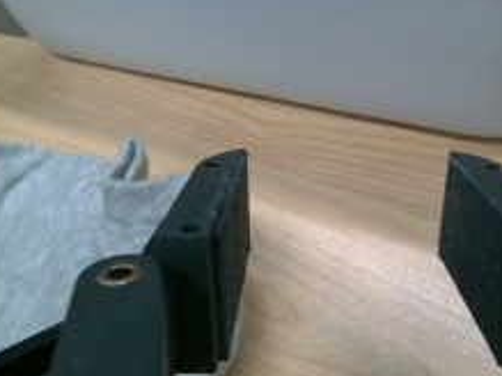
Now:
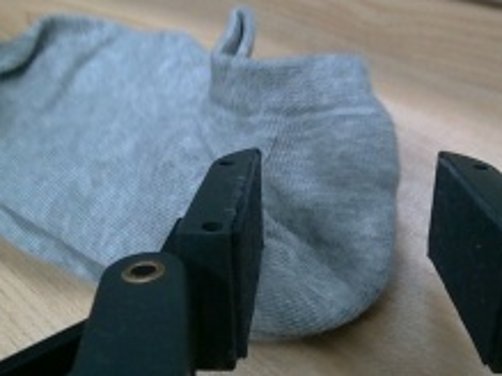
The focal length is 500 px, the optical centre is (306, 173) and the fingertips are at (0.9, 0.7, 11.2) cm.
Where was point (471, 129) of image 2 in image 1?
[326, 224]
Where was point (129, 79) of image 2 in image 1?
[49, 199]
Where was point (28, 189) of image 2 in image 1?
out of view
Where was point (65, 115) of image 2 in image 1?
out of view
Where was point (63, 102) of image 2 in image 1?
out of view
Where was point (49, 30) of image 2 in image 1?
out of view
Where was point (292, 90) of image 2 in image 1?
[158, 204]
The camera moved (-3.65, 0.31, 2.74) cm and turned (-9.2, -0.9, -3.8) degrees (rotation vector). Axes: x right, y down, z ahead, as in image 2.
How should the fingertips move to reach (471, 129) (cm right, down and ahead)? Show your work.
Same point in image 1: (326, 224)
Lens distortion: small
Without the rotation = (326, 224) rotated by (9.2, 0.9, 3.8) degrees = (333, 145)
Parallax in x = 333 - 471 = -138 px
Pixels from centre = 333 - 306 = 27 px
Depth = (focal length * move right - pixels from centre * move ahead) / parallax = (500 * (-3.65) - 27 * 2.74) / (-138) = (-1825 - 73.98) / (-138) = -1898.98 / (-138) = 13.8 cm
Right of the camera = (x - centre x) * depth / focal length = (471 - 306) * 13.8 / 500 = 4.6 cm
Down from the camera = (y - centre y) * depth / focal length = (129 - 173) * 13.8 / 500 = -1.2 cm
Offset = (right, down, depth) - fingertips = (4.6, -1.2, 13.8) - (0.9, 0.7, 11.2) = (3.7, -1.9, 2.6) cm
Is that point where the fingertips would close? no
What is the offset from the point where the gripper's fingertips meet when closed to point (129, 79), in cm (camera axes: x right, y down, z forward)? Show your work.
Same point in image 1: (49, 199)
Lens distortion: small
Without the rotation = (49, 199) rotated by (9.2, 0.9, 3.8) degrees = (59, 102)
Parallax in x = 59 - 129 = -70 px
Pixels from centre = 59 - 306 = -247 px
Depth = (focal length * move right - pixels from centre * move ahead) / parallax = (500 * (-3.65) - (-247) * 2.74) / (-70) = (-1825 - (-676.78)) / (-70) = -1148.22 / (-70) = 16.4 cm
Right of the camera = (x - centre x) * depth / focal length = (129 - 306) * 16.4 / 500 = -5.8 cm
Down from the camera = (y - centre y) * depth / focal length = (79 - 173) * 16.4 / 500 = -3.1 cm
Offset = (right, down, depth) - fingertips = (-5.8, -3.1, 16.4) - (0.9, 0.7, 11.2) = (-6.7, -3.8, 5.2) cm
Is that point where the fingertips would close? no
